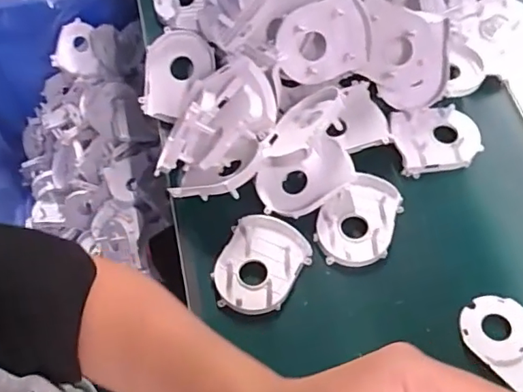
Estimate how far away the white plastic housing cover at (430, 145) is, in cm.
47.9
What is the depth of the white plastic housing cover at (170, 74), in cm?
49.4
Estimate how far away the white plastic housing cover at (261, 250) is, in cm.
43.3
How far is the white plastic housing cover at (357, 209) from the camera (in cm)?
44.9
